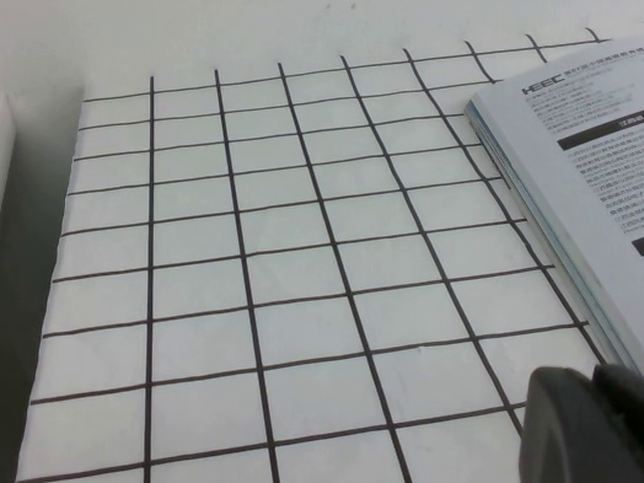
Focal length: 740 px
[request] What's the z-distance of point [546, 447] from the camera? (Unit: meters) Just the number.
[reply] 0.102
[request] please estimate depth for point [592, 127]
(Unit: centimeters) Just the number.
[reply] 43.2
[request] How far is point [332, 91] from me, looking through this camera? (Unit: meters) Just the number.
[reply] 0.538
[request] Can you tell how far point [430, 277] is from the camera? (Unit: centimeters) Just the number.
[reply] 37.6
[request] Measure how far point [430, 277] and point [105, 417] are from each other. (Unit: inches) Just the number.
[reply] 6.7
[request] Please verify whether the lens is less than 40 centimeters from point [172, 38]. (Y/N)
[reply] N
